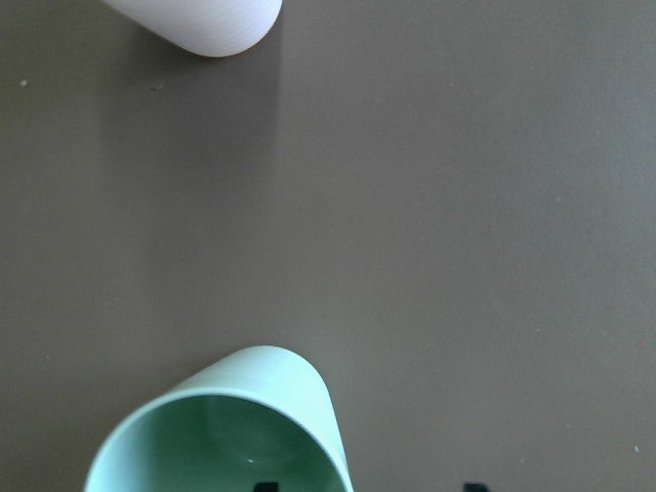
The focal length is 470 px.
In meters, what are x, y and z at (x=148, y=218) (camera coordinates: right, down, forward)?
(-0.079, -0.011, 0.208)

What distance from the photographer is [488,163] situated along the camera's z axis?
0.665ft

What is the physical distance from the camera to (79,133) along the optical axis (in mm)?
207

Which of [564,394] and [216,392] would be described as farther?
[564,394]

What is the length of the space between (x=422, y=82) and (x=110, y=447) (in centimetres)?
17.5

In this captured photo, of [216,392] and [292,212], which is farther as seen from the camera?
[292,212]

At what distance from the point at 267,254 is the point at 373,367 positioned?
6.8 cm

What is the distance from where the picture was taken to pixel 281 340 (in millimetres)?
209

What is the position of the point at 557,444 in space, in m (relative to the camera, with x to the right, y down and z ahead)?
(0.100, 0.088, 0.208)

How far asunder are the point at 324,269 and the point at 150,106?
0.103 metres

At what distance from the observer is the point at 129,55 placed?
8.04 inches

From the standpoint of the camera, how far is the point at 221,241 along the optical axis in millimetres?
208

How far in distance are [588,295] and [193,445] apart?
179 mm

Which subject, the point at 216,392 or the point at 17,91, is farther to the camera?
the point at 17,91

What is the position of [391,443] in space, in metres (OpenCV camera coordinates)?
(0.027, 0.088, 0.210)

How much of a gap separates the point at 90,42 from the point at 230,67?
0.062 m

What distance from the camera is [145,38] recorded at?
20.4 cm

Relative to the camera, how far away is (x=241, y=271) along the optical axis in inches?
8.19

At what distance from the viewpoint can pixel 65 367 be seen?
21.2 cm

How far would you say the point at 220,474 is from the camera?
0.198 m

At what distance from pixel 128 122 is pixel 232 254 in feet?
0.239
